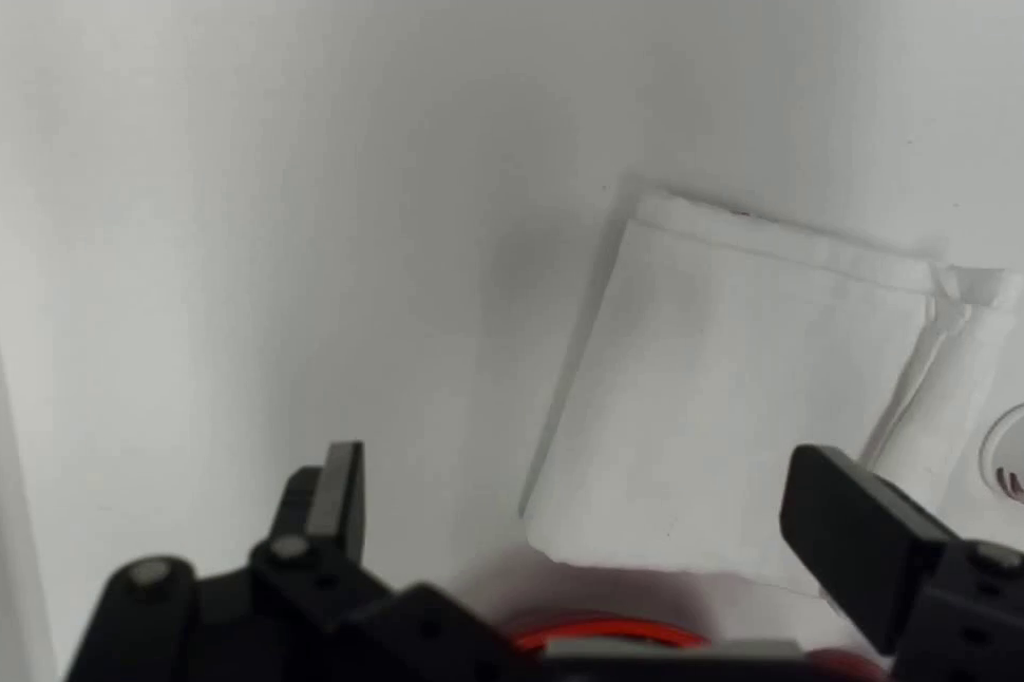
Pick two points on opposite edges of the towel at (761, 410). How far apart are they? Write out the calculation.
Actual size ≈ 17.7 cm
Edge pixels: (577, 369), (958, 455)
Size in pixels = √((958 − 577)² + (455 − 369)²) = 391 px
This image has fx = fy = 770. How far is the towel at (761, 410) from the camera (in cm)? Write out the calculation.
Depth = focal length × actual size ÷ size in pixels = 770 × 17.7 ÷ 391 = 34.9 cm
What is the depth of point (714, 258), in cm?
31.3
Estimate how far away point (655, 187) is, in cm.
30.7
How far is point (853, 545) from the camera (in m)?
0.138
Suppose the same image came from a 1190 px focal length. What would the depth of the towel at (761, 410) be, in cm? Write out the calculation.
Depth = focal length × actual size ÷ size in pixels = 1190 × 17.7 ÷ 391 = 53.9 cm
